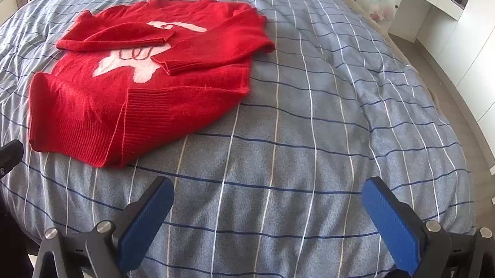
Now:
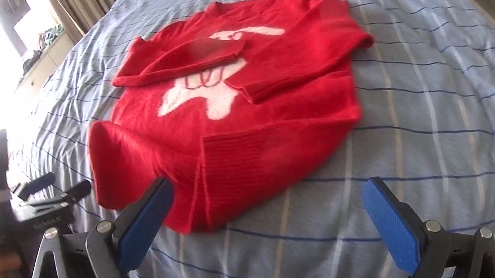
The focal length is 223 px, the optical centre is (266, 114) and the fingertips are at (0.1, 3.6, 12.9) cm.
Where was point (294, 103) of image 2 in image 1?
[200, 79]
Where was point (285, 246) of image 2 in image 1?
[179, 184]
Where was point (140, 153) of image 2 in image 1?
[75, 98]
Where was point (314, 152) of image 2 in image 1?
[209, 111]
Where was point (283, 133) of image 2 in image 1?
[188, 94]
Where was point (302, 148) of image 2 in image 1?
[200, 107]
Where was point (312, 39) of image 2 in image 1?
[226, 39]
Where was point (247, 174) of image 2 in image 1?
[157, 118]
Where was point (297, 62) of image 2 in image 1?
[210, 53]
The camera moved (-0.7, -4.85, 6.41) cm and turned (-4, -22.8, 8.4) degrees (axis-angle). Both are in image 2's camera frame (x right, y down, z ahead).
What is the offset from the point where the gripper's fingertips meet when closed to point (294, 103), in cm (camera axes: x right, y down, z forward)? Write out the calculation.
Match in image 1: (200, 79)
Lens distortion: small
Corrected for the turn = (200, 79) rotated by (4, 22.8, -8.4) degrees = (285, 68)
Parallax in y = 68 - 103 = -35 px
Pixels from centre = 68 - 114 = -46 px
Depth = (focal length * move down - pixels from centre * move ahead) / parallax = (223 * (-4.85) - (-46) * 6.41) / (-35) = (-1081.55 - (-294.86)) / (-35) = -786.69 / (-35) = 22.5 cm
Right of the camera = (x - centre x) * depth / focal length = (294 - 266) * 22.5 / 223 = 2.8 cm
Down from the camera = (y - centre y) * depth / focal length = (103 - 114) * 22.5 / 223 = -1.1 cm
From the fingertips = (right, down, depth) - fingertips = (2.8, -1.1, 22.5) - (0.1, 3.6, 12.9) = (2.7, -4.7, 9.6) cm
Would closing now pinch that exact spot? no
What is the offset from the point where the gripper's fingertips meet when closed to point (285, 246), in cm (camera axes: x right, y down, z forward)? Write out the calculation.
Match in image 1: (179, 184)
Lens distortion: too large to triangulate
Depth by eye: about 16.0 cm
Right of the camera: about 1.6 cm
Down from the camera: about 10.9 cm
From the fingertips = (right, down, depth) - fingertips = (1.6, 10.9, 16.0) - (0.1, 3.6, 12.9) = (1.5, 7.3, 3.1) cm
Would closing now pinch that exact spot? no
